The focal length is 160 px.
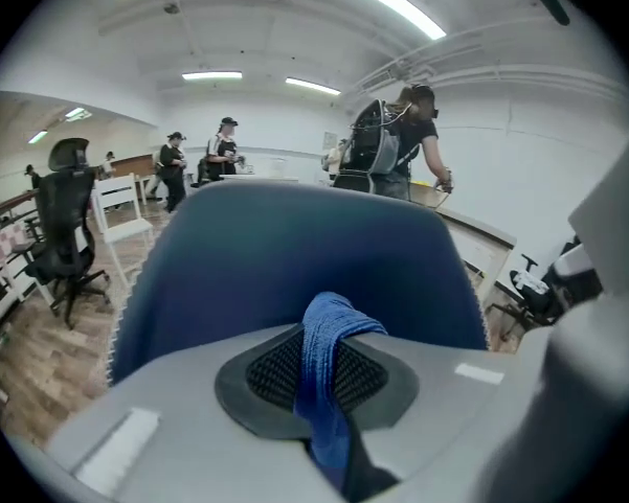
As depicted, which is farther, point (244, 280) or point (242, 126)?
point (242, 126)

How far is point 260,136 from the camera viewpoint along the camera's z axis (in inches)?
149.68

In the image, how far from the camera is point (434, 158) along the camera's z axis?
67.3 cm

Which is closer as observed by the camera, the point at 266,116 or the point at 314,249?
the point at 314,249

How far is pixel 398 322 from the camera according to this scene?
0.479 ft

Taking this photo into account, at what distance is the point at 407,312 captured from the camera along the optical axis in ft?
0.482

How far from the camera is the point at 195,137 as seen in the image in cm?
309.7

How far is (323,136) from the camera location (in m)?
4.362

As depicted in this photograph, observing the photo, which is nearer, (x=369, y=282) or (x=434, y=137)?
(x=369, y=282)

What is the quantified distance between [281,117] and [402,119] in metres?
4.654

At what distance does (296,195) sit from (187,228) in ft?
0.305

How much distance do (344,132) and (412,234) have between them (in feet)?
19.502

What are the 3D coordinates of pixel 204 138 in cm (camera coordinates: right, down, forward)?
(-304.5, -312.6, 322.9)

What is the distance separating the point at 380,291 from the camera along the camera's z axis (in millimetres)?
139

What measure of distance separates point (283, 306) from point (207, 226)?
8.8cm

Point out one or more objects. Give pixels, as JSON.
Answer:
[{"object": "blue cloth", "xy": [332, 333]}]

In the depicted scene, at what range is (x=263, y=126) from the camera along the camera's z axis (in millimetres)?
3661

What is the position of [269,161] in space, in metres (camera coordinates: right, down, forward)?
(-0.503, -1.009, 1.579)
